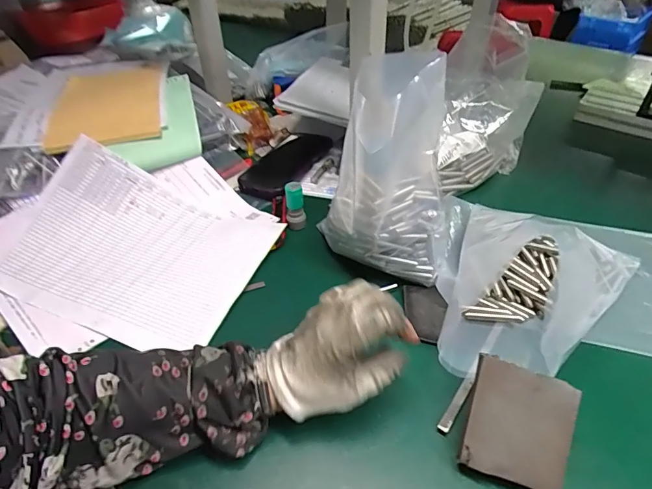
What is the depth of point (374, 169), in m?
0.38
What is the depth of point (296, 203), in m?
0.52
